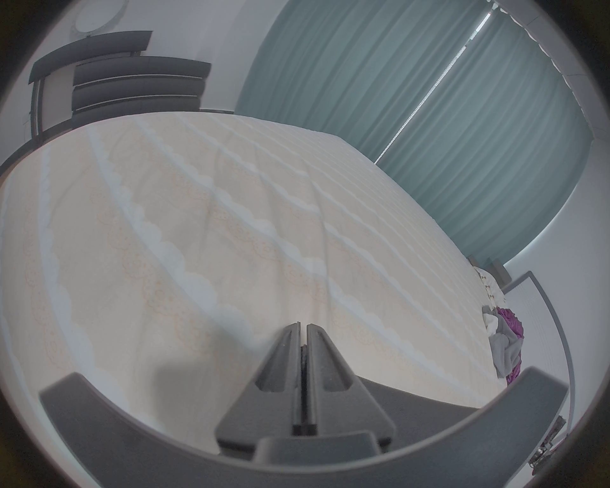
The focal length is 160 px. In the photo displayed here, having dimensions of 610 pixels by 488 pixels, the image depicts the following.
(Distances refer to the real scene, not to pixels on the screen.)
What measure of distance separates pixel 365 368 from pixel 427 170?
149.0 centimetres

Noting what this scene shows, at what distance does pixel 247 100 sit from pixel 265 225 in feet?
7.291

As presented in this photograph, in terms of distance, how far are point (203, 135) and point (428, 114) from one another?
1.517m

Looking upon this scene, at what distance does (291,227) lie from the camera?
167mm

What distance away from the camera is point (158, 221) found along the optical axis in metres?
0.098

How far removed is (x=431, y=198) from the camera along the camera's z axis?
3.697 feet

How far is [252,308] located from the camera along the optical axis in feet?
0.324

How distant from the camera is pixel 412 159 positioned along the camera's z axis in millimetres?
1076

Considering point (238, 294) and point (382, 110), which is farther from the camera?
point (382, 110)

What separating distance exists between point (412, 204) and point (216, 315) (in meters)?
0.975

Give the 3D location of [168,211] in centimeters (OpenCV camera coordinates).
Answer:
(-10.9, -2.6, 10.7)

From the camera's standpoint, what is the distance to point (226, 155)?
199mm

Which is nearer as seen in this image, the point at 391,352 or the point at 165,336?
the point at 165,336

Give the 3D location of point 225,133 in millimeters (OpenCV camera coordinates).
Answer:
(-142, -199, 244)

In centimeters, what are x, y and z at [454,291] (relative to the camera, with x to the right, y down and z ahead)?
(40.1, 12.6, 33.8)

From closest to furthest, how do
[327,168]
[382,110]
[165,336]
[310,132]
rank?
[165,336], [327,168], [310,132], [382,110]

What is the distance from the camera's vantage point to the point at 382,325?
145mm

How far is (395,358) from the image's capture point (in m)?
0.127

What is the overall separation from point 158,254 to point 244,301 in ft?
0.214

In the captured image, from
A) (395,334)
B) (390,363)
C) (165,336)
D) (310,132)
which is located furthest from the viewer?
(310,132)

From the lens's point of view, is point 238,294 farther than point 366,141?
No

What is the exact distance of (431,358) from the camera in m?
0.150

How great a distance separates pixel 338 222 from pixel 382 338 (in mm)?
152
